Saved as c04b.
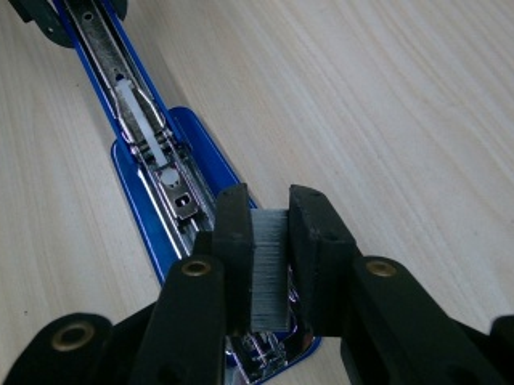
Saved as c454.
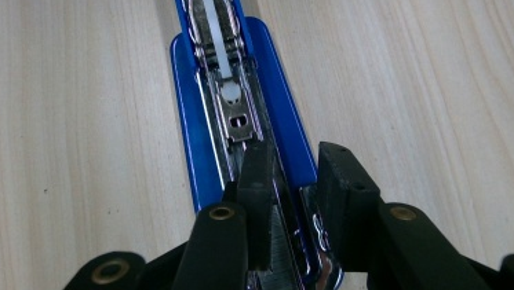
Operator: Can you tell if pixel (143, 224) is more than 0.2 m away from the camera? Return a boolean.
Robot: false
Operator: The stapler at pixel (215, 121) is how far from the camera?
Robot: 0.123 m
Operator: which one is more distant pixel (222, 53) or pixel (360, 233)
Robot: pixel (222, 53)
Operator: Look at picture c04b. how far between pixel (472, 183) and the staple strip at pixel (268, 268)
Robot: 0.125 m
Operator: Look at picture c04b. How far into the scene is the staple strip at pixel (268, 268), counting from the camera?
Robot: 0.099 m
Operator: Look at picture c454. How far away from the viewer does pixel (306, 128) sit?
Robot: 0.145 m
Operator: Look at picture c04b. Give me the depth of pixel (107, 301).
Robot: 0.164 m
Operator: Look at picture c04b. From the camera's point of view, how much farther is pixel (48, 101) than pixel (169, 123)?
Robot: 0.046 m
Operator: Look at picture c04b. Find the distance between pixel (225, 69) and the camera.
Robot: 0.196 m
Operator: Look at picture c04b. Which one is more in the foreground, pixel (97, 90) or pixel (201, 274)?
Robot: pixel (201, 274)
